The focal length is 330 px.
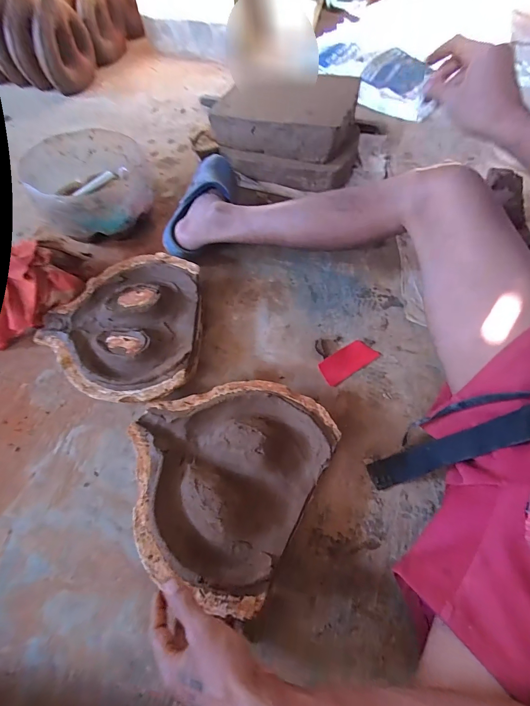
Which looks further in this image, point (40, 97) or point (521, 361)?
point (40, 97)

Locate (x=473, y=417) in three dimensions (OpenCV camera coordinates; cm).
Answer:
(26.4, 8.2, 41.9)

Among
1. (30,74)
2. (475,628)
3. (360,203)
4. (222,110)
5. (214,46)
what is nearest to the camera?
(475,628)

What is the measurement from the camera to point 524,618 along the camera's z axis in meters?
0.289

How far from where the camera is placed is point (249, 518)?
1.329ft

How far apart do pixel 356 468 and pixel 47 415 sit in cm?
48.3

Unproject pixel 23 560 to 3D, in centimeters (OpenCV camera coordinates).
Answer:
(-30.4, 26.2, 41.6)

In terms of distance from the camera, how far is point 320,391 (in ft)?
1.797

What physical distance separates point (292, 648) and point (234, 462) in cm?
21.3

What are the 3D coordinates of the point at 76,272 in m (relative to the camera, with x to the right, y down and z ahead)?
(-0.335, -0.143, 0.586)

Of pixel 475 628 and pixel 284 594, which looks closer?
pixel 475 628

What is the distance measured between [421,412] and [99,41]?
5.010 feet

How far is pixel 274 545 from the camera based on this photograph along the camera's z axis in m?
0.399

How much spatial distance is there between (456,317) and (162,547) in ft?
1.554

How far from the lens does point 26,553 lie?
1.379ft

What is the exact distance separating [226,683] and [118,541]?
0.227m

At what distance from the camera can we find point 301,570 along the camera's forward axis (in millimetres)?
416

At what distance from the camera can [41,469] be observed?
1.570 feet

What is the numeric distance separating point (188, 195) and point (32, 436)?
0.500 metres

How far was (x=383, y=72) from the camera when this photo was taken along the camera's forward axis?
1.052 m

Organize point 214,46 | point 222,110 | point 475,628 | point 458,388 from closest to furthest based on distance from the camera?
point 475,628 < point 458,388 < point 222,110 < point 214,46

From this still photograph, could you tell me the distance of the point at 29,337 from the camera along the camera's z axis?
0.592 metres

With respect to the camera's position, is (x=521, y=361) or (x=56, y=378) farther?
(x=56, y=378)
